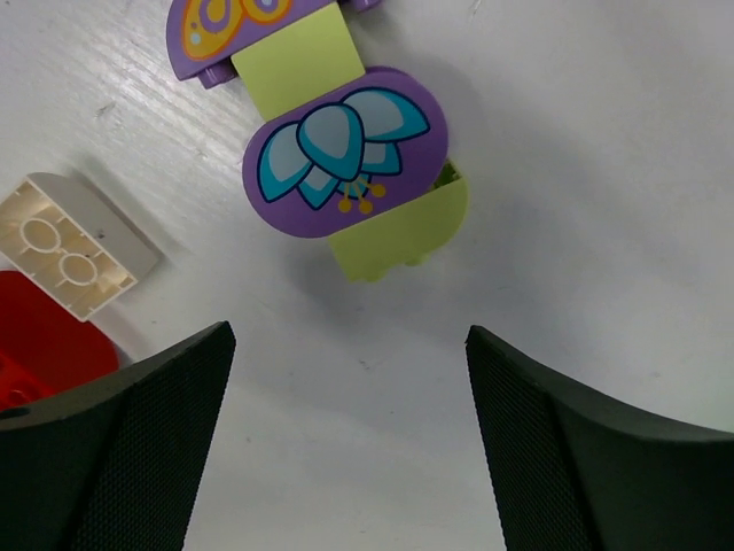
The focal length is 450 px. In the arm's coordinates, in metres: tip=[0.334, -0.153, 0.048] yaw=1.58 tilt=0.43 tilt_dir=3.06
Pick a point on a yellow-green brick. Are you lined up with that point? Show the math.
Yellow-green brick: pixel (396, 235)
Spot straight below the gripper: (348, 278)
Gap right in the picture ≈ 0.015 m
Gap up in the picture ≈ 0.032 m
Picture right, in the arm's axes = (cos(yaw), sin(yaw)) = (cos(1.58), sin(1.58)) = (-0.009, 1.000)
Picture up, in the arm's axes = (-sin(yaw), cos(yaw)) = (-1.000, -0.009)
Move = gap right * picture right + gap up * picture up = 0.015 * (-0.009, 1.000) + 0.032 * (-1.000, -0.009) = (-0.032, 0.015) m
Target = tip + move = (0.334, -0.153) + (-0.032, 0.015) = (0.302, -0.138) m
Length of the move = sqrt((-0.032)^2 + 0.015^2) = 0.035 m
Lined up (within 0.02 m)? 0.035 >= 0.02, so no
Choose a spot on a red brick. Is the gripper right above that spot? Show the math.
Red brick: pixel (40, 344)
Spot straight below the gripper: (348, 278)
Gap right in the picture ≈ -0.116 m
Gap up in the picture ≈ -0.015 m
Picture right, in the arm's axes = (cos(yaw), sin(yaw)) = (cos(1.58), sin(1.58)) = (-0.009, 1.000)
Picture up, in the arm's axes = (-sin(yaw), cos(yaw)) = (-1.000, -0.009)
Move = gap right * picture right + gap up * picture up = -0.116 * (-0.009, 1.000) + (-0.015) * (-1.000, -0.009) = (0.016, -0.116) m
Target = tip + move = (0.334, -0.153) + (0.016, -0.116) = (0.350, -0.269) m
Length of the move = sqrt(0.016^2 + (-0.116)^2) = 0.117 m
Lined up (within 0.02 m)? 0.117 >= 0.02, so no
